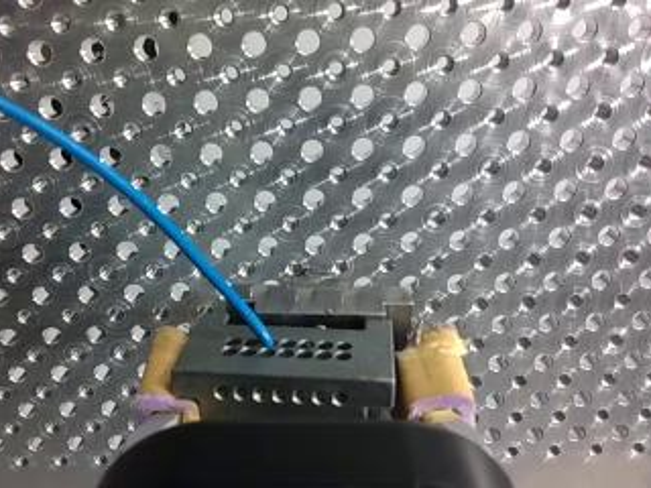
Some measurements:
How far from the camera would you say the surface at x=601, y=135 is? 25.6 centimeters
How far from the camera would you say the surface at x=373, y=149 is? 25.5 centimeters
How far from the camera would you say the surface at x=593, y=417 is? 30.5 centimeters
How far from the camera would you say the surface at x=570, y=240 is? 27.2 centimeters
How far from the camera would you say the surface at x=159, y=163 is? 25.5 centimeters
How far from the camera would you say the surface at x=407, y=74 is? 24.5 centimeters
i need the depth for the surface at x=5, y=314 27.6 centimeters
